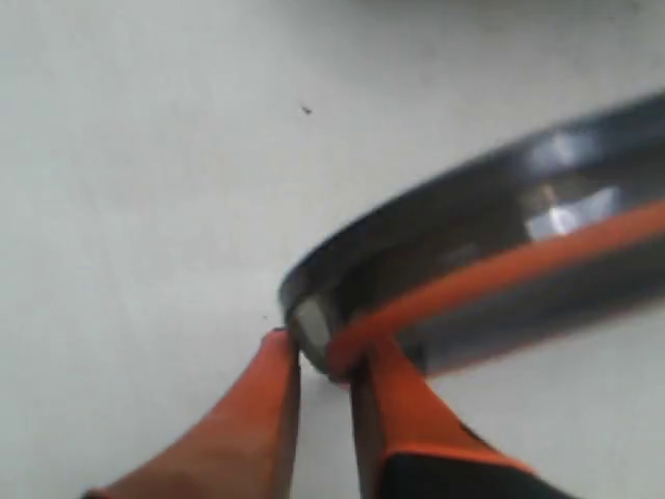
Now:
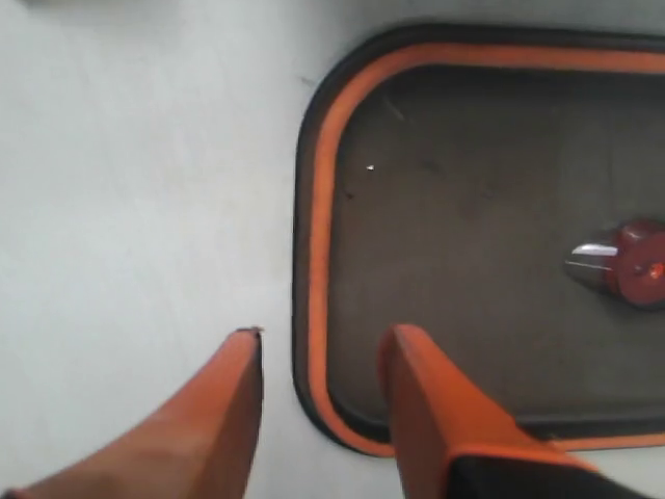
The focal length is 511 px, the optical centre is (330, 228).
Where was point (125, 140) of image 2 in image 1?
[62, 18]
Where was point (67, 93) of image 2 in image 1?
out of view
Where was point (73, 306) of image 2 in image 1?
out of view
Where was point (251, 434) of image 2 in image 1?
on the gripper
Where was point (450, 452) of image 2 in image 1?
on the gripper
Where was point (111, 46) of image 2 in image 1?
out of view
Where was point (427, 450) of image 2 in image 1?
on the gripper
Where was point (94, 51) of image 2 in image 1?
out of view
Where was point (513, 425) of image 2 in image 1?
on the gripper
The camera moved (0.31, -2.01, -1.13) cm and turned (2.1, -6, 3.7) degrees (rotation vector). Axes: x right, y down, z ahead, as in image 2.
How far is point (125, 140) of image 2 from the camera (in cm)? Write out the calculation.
Match in image 1: (62, 18)
Lens distortion: small
Without the rotation = (62, 18) rotated by (-2.1, 6, -3.7) degrees = (118, 64)
Parallax in y = 64 − 140 = -76 px
Pixels from centre = 64 − 228 = -164 px
Depth = (focal length × move down − pixels from centre × move ahead) ÷ parallax = (511 × (-2.01) − (-164) × (-1.13)) ÷ (-76) = (-1027.11 − 185.32) ÷ (-76) = -1212.43 ÷ (-76) = 16.0 cm
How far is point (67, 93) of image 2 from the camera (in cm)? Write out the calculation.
Match in image 1: out of view, so can't triangulate
Depth by eye ≈ 15.4 cm
